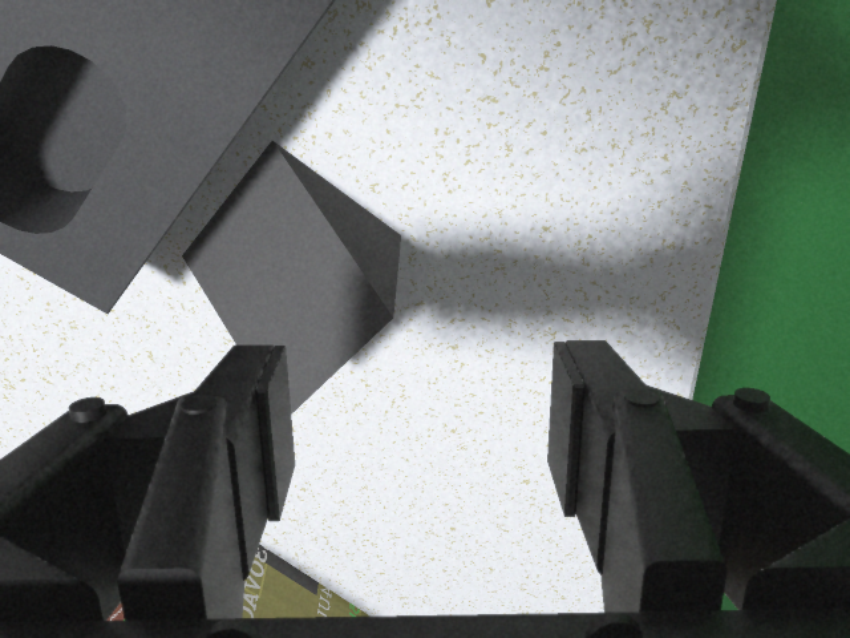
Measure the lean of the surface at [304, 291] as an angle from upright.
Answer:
around 49°
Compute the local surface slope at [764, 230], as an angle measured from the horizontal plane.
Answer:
around 0°
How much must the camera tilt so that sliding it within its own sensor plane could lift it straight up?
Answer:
around 53°
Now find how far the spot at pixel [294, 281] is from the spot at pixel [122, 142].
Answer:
around 0.050 metres
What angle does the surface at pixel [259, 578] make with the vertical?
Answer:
around 0°
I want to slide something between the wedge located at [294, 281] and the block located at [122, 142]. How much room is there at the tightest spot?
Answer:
around 0.008 metres
